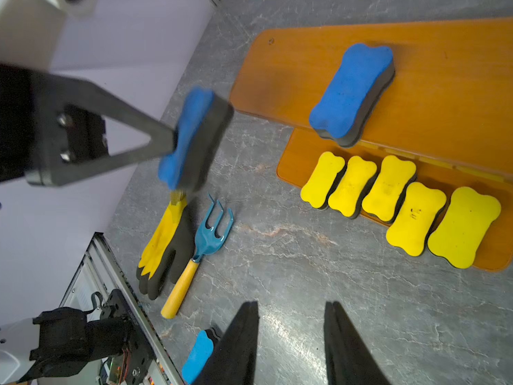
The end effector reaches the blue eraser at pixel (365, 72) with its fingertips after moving 5.4 centimetres to the right, 8.1 centimetres up and 12.0 centimetres forward.
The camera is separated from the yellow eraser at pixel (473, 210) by 22.4 centimetres.
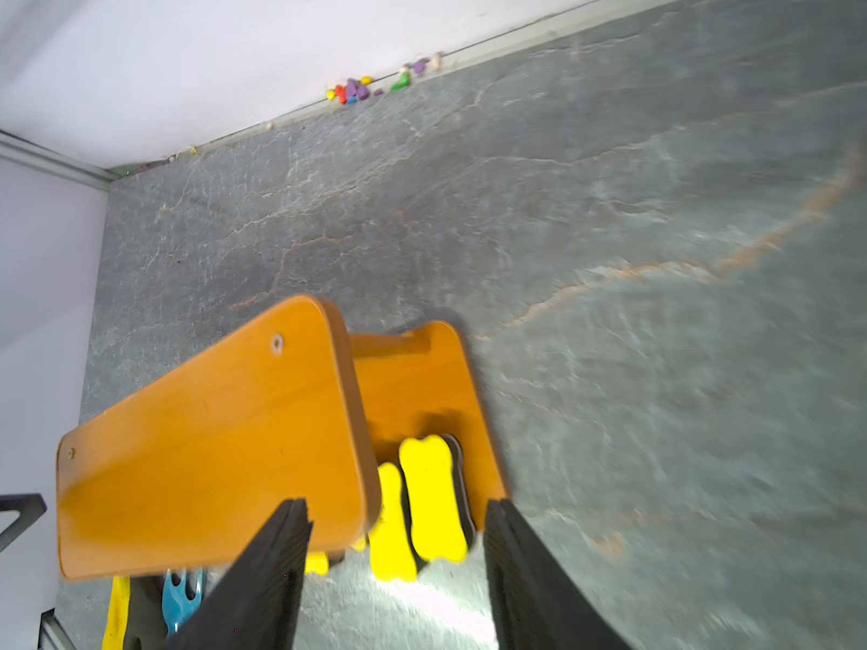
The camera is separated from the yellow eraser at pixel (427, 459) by 24.6 centimetres.
